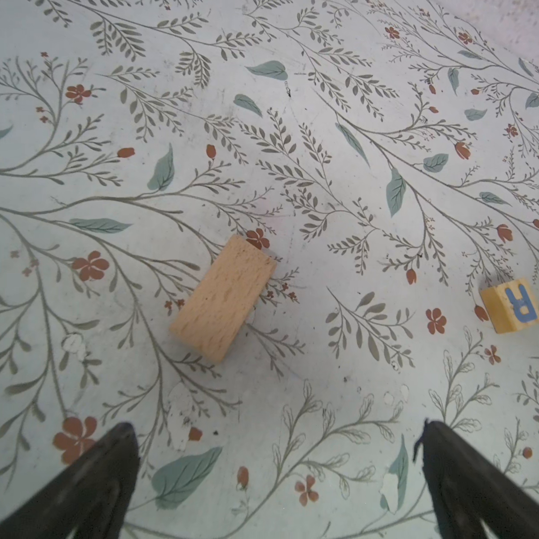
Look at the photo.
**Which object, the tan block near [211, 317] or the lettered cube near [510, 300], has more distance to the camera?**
It would be the lettered cube.

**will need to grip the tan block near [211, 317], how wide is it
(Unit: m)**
Close to 0.029m.

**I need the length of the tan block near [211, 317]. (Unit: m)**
I'd guess 0.058m.

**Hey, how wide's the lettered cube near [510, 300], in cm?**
3.3cm

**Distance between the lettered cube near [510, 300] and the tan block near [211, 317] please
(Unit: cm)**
They're about 19.7cm apart.

